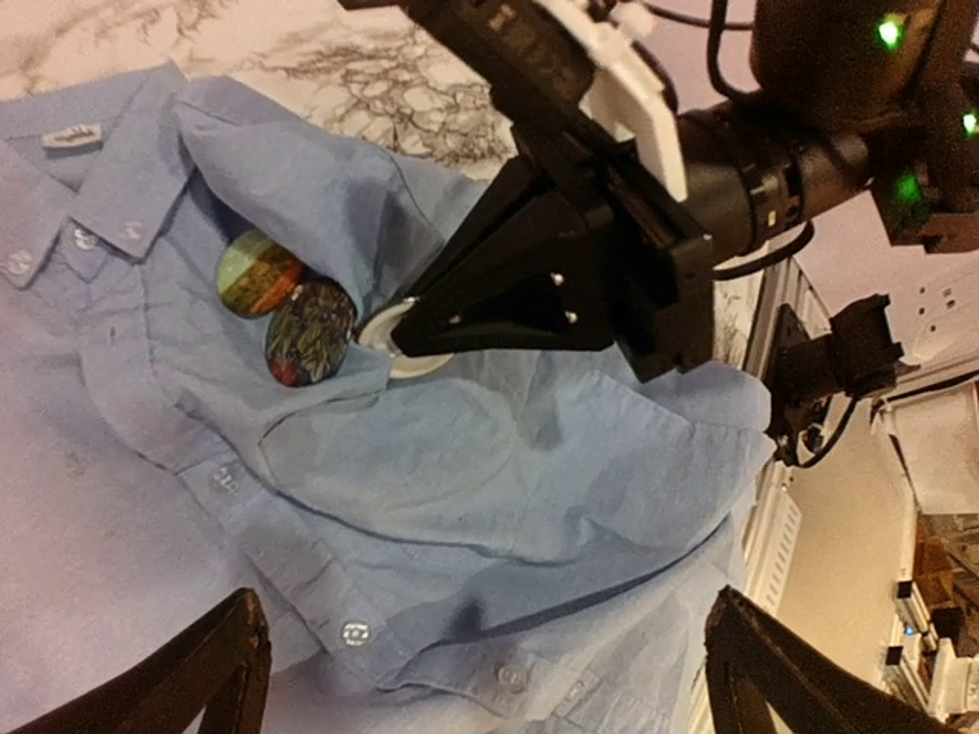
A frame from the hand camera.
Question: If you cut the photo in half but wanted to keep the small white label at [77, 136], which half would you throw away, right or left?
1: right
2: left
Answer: 1

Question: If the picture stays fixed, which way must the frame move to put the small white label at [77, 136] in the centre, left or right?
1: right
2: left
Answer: 2

